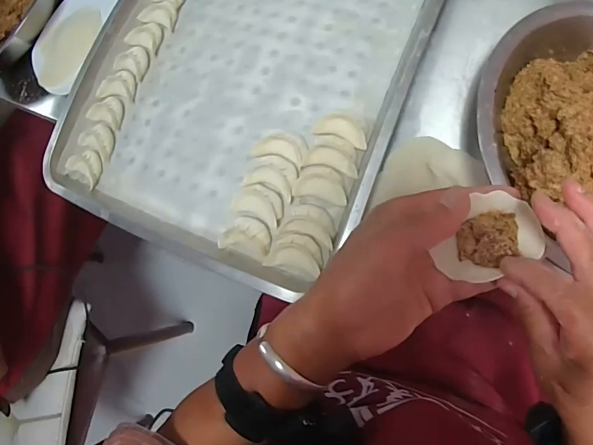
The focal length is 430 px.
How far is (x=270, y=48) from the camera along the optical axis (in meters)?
0.462

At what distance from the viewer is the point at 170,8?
0.480 m

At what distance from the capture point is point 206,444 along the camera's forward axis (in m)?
0.263

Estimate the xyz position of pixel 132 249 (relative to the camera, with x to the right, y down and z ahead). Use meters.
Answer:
(-0.462, 0.075, 1.134)

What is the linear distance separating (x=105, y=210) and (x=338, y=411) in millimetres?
312

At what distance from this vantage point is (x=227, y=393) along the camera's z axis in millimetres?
267

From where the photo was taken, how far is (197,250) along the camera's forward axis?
41.6cm

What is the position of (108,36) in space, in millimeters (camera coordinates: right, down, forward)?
(-256, -224, 479)

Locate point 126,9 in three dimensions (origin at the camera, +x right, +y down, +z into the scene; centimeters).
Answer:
(-24.0, -26.2, 48.3)

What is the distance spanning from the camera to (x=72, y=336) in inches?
25.88

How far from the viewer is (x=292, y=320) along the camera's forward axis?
248 millimetres

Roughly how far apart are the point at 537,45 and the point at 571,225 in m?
0.266

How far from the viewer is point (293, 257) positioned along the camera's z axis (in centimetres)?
41.1

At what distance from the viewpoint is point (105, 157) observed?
1.561ft
